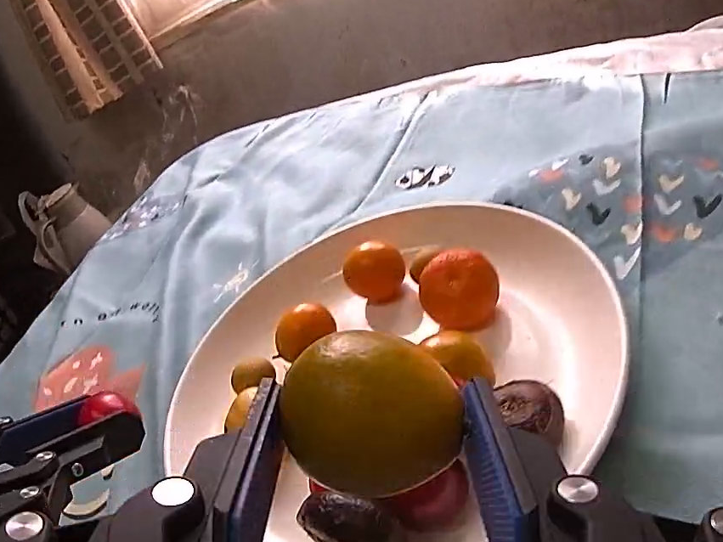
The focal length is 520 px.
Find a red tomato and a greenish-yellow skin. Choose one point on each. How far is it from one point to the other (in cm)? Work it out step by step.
Red tomato: pixel (98, 405), depth: about 19.6 cm
Greenish-yellow skin: pixel (368, 405), depth: about 10.4 cm
Gap in the image plane: about 12.3 cm
Depth gap = 19.6 - 10.4 = 9.2 cm
Total distance = sqrt(gap in the image plane^2 + depth gap^2) = sqrt(12.3^2 + 9.2^2) = 15.4 cm
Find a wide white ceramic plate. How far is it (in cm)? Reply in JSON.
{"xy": [556, 329], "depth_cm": 25.6}
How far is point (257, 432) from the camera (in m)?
0.097
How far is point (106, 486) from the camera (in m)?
0.296
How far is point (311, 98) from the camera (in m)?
1.142
